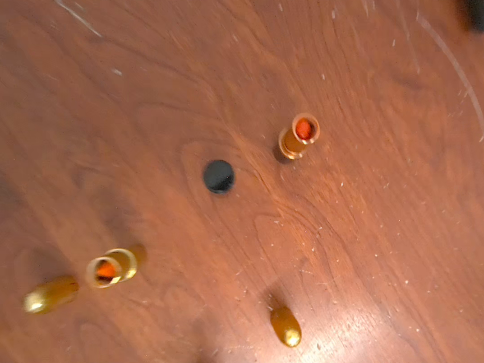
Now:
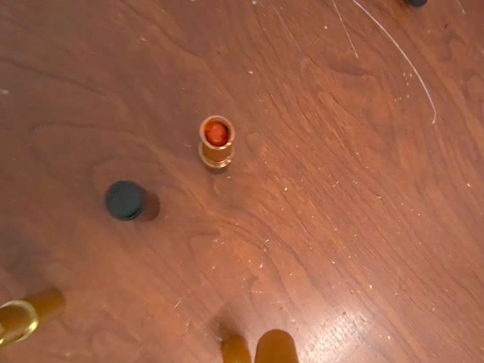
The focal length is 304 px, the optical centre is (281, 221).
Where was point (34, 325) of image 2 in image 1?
[133, 271]
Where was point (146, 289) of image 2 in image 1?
[215, 256]
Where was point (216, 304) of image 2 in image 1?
[271, 277]
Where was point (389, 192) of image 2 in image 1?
[433, 199]
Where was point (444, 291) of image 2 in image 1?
[473, 296]
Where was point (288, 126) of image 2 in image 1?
[350, 129]
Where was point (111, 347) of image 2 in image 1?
[180, 301]
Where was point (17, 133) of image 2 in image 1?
[124, 108]
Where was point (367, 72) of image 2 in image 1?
[425, 87]
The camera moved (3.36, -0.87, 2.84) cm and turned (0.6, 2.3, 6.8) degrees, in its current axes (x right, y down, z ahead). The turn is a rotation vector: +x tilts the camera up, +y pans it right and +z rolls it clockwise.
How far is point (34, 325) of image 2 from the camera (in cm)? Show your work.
Same point in image 1: (133, 271)
Lens distortion: small, but non-square pixels can throw off triangulation
Depth by eye ≈ 16.2 cm
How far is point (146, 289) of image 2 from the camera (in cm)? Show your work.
Same point in image 1: (215, 256)
Lens distortion: small
With the camera's turn undone = (215, 256) rotated by (-0.6, -2.3, -6.8) degrees = (207, 268)
Parallax in x = 207 − 146 = 61 px
Pixels from centre = 207 − 281 = -74 px
Depth = (focal length × move right − pixels from centre × move ahead) ÷ parallax = (304 × 3.36 − (-74) × 2.84) ÷ 61 = (1021.44 − (-210.16)) ÷ 61 = 1231.6 ÷ 61 = 20.2 cm
